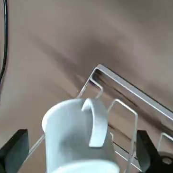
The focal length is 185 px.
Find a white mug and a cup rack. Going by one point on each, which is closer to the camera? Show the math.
White mug: pixel (80, 144), depth ~ 14.9 cm
Cup rack: pixel (164, 110), depth ~ 26.7 cm
Depths: 14.9 < 26.7
Answer: white mug
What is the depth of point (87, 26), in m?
0.264
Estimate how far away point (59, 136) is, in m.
0.161
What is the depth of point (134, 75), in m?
0.267
